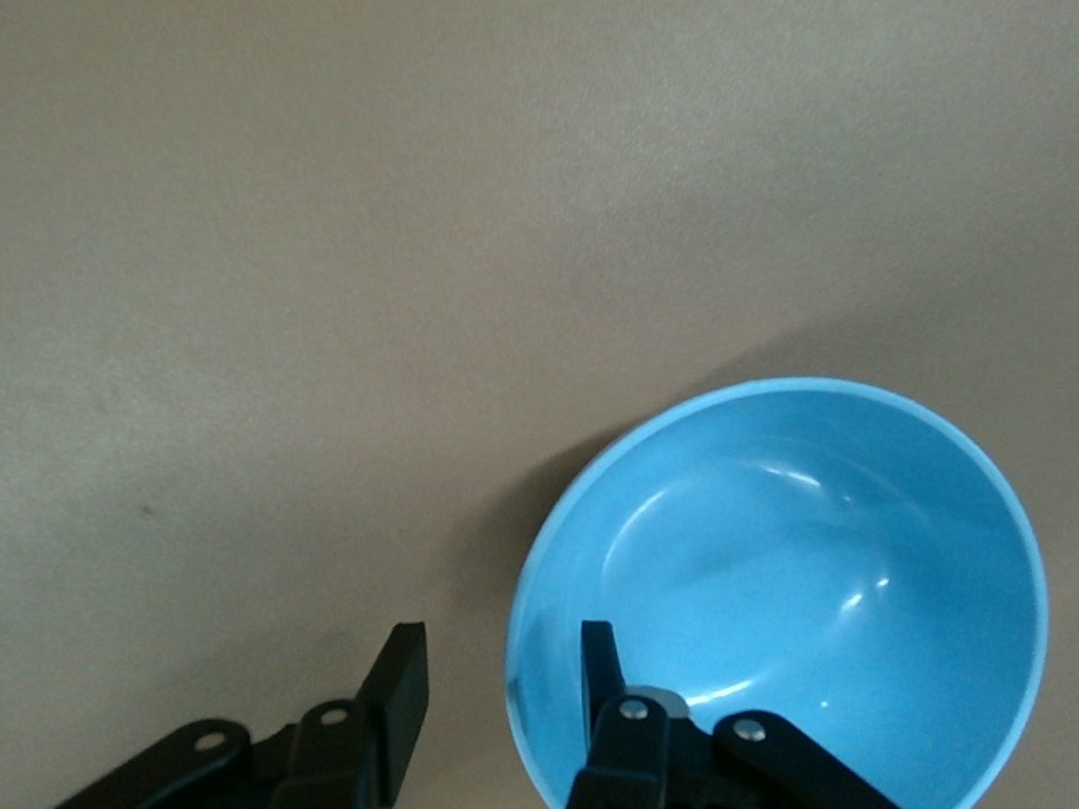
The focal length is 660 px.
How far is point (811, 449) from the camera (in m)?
0.183
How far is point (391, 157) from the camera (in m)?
0.185
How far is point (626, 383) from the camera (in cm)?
20.0
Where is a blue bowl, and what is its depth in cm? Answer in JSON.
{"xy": [799, 548], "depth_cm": 19.8}
